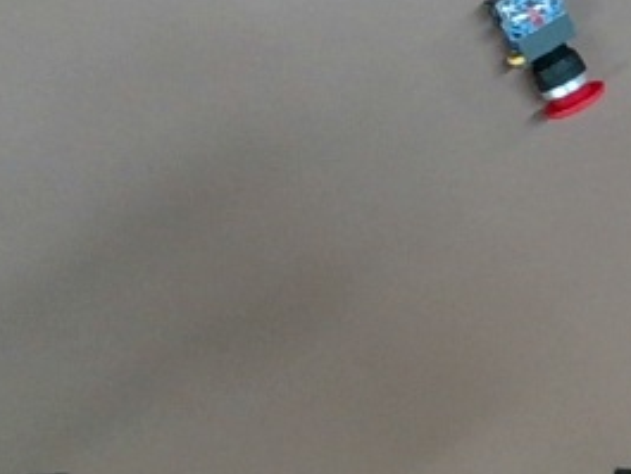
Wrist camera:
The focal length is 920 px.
Prompt: please estimate depth for point <441, 437>
Answer in a sentence.
Response: Relative to the camera, point <441, 437> sits at a depth of 24 inches.

Prompt: the depth at point <332, 132>? Answer in a sentence.
Response: From the lens, point <332, 132> is about 21 inches away.

Prompt: In three-dimensional space, how far apart are point <332, 132> and point <594, 258>? Answer in a sentence.
Response: The vector from point <332, 132> to point <594, 258> has a length of 7 inches.

Prompt: distance camera point <594, 258>
Answer in a sentence.
Response: The photo places point <594, 258> at a depth of 22 inches.

Prompt: What's the range from the camera to point <444, 110>? Answer in a sentence.
Response: Point <444, 110> lies at roughly 21 inches from the camera.

Prompt: Point <367, 75> is how far from the camera? Answer in a sentence.
Response: The estimated depth of point <367, 75> from the camera is 20 inches.

Prompt: Range to point <539, 60>? Answer in a sentence.
Response: In camera coordinates, point <539, 60> has a depth of 20 inches.

Prompt: From this vantage point, how far off is point <379, 15>? Answer in a sentence.
Response: Looking through the camera, point <379, 15> is about 20 inches away.

